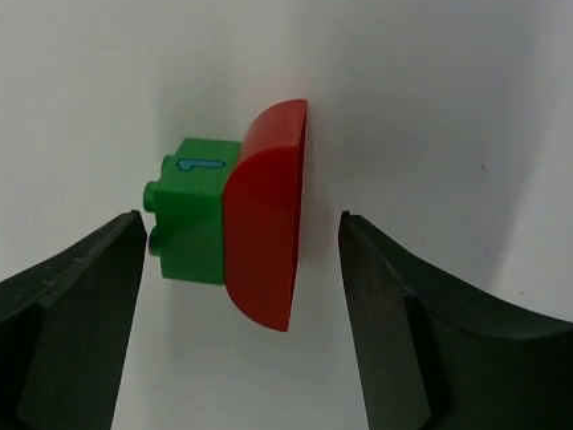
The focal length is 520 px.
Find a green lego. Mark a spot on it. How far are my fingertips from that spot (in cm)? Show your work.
Where the fingertips would meet: at (239, 227), depth ≈ 14.9 cm
Green lego: at (186, 201), depth ≈ 13.8 cm
Ahead = object depth - fingertip depth = 13.8 - 14.9 = -1.1 cm
Right of the fingertips ≈ -1.4 cm
Down from the fingertips ≈ -0.8 cm
Distance = sqrt(ahead^2 + right^2 + down^2) = sqrt((-1.1)^2 + (-1.4)^2 + (-0.8)^2) = 2.0 cm
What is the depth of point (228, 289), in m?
0.150
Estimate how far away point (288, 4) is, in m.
0.139
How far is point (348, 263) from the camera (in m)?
0.140
